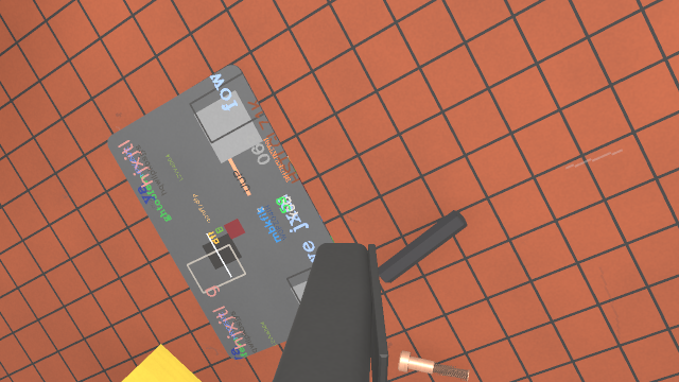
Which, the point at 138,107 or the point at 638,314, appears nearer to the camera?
the point at 638,314

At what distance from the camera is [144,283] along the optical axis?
0.718 ft

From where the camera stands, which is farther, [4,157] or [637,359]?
[4,157]

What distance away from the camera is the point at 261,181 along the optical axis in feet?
0.645

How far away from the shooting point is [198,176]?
0.202 m

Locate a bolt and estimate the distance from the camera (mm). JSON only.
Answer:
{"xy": [430, 366], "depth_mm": 195}

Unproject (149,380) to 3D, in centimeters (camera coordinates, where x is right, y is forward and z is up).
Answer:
(-6.3, 20.9, -6.2)

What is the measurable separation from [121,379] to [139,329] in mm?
23

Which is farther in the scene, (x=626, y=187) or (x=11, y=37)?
(x=11, y=37)

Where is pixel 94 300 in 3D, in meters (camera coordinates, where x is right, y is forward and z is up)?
(-0.087, 0.226, -0.039)

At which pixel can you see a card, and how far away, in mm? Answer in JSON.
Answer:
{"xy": [226, 207], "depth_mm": 202}

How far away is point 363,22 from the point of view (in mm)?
177

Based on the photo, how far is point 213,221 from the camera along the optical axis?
0.205 metres

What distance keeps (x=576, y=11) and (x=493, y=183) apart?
0.050 m

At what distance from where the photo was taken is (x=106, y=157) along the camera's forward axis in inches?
8.24

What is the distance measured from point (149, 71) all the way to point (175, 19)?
1.9 centimetres

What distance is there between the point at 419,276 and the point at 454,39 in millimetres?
70

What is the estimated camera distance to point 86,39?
0.200 meters

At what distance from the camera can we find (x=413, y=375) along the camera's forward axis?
202 mm
